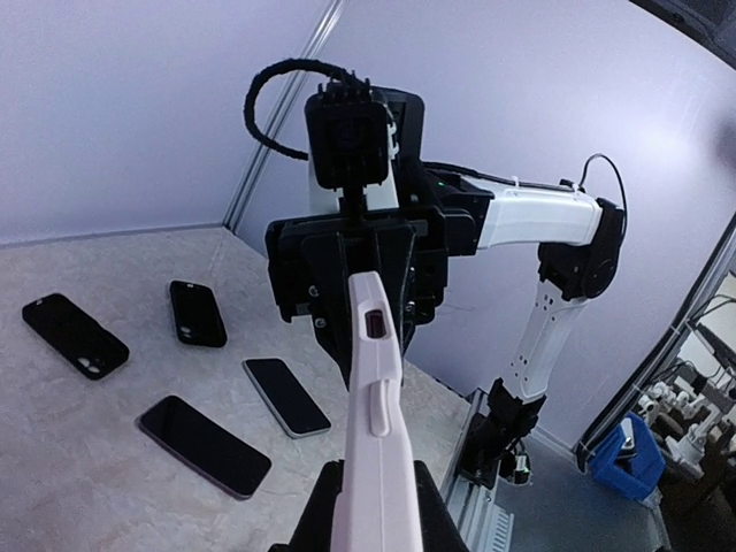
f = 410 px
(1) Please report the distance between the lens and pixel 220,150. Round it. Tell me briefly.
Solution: In camera coordinates, pixel 220,150 has a depth of 33 inches.
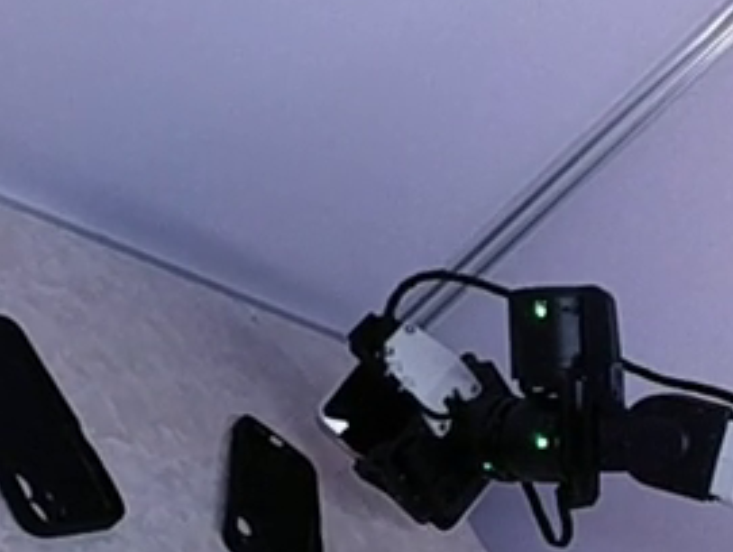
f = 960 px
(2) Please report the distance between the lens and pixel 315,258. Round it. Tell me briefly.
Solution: In camera coordinates, pixel 315,258 has a depth of 38 inches.
